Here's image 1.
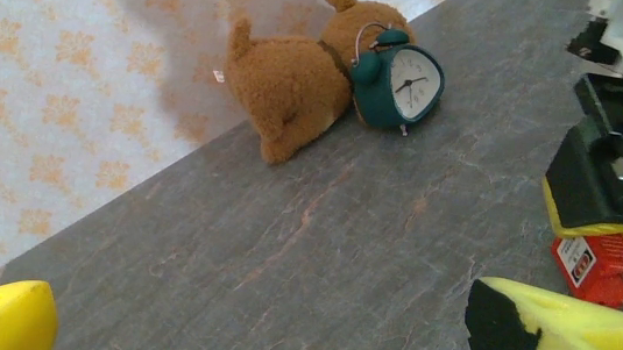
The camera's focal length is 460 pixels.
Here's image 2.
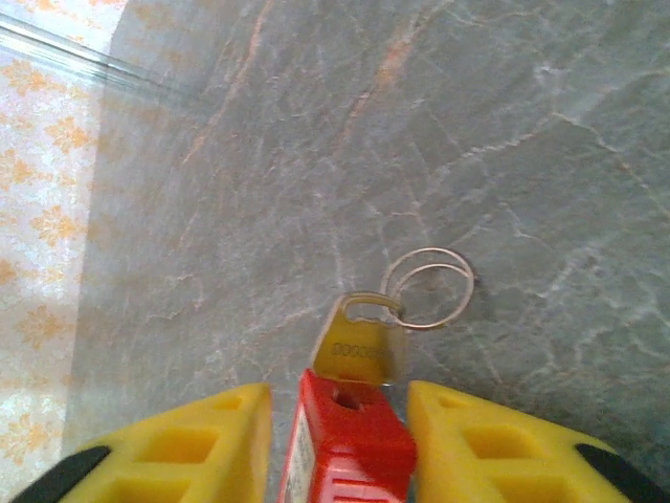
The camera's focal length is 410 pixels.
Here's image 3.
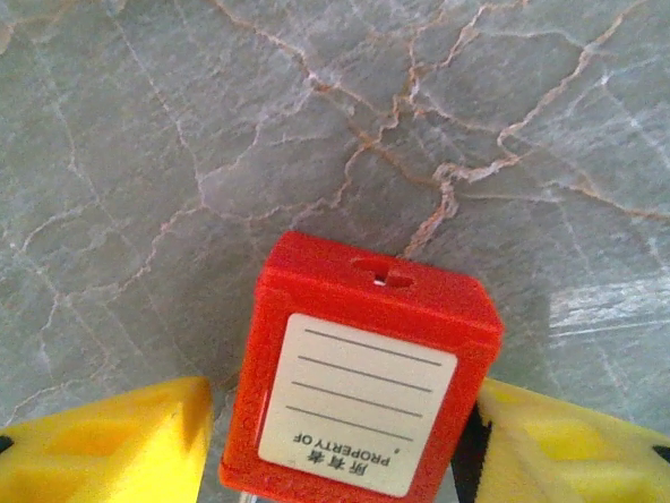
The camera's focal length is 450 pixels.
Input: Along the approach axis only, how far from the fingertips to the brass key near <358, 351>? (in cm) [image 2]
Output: 1.4 cm
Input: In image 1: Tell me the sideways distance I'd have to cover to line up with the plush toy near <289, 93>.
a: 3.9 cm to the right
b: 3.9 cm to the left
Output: a
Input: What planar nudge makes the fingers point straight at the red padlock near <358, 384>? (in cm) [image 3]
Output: 0.5 cm to the right / 1.9 cm up
